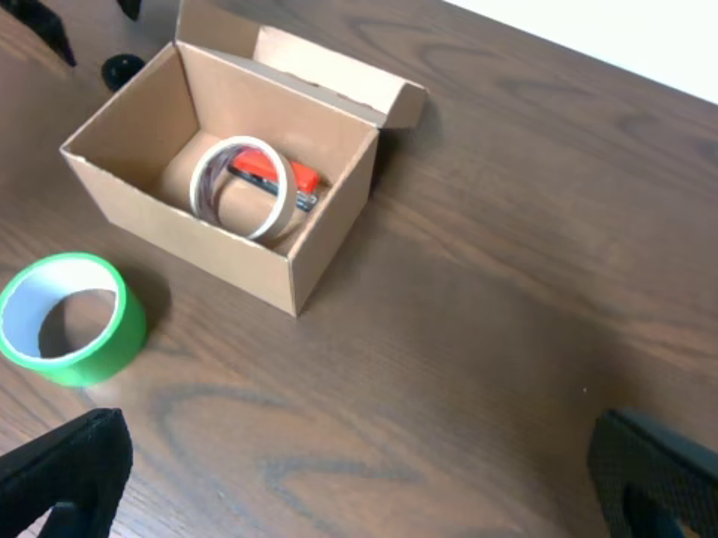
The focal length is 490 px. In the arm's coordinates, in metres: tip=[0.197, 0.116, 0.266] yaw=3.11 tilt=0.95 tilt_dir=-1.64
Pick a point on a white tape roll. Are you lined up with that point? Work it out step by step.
White tape roll: pixel (232, 144)
Spot straight below the gripper: (332, 514)
Gap right in the picture ≈ -0.094 m
Gap up in the picture ≈ 0.273 m
Picture right, in the arm's axes = (cos(yaw), sin(yaw)) = (cos(3.11), sin(3.11)) = (-1.000, 0.032)
Picture up, in the arm's axes = (-sin(yaw), cos(yaw)) = (-0.032, -1.000)
Move = gap right × picture right + gap up × picture up = -0.094 × (-1.000, 0.032) + 0.273 × (-0.032, -1.000) = (0.085, -0.276) m
Target = tip + move = (0.197, 0.116) + (0.085, -0.276) = (0.282, -0.160) m
Length of the move = √(0.085² + (-0.276)²) = 0.289 m
Lined up (within 0.02 m)? 0.289 ≥ 0.02, so no
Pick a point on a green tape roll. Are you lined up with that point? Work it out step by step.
Green tape roll: pixel (66, 274)
Spot straight below the gripper: (332, 514)
Gap right in the picture ≈ -0.210 m
Gap up in the picture ≈ 0.160 m
Picture right, in the arm's axes = (cos(yaw), sin(yaw)) = (cos(3.11), sin(3.11)) = (-1.000, 0.032)
Picture up, in the arm's axes = (-sin(yaw), cos(yaw)) = (-0.032, -1.000)
Move = gap right × picture right + gap up × picture up = -0.210 × (-1.000, 0.032) + 0.160 × (-0.032, -1.000) = (0.205, -0.167) m
Target = tip + move = (0.197, 0.116) + (0.205, -0.167) = (0.402, -0.051) m
Length of the move = √(0.205² + (-0.167)²) = 0.264 m
Lined up (within 0.02 m)? 0.264 ≥ 0.02, so no
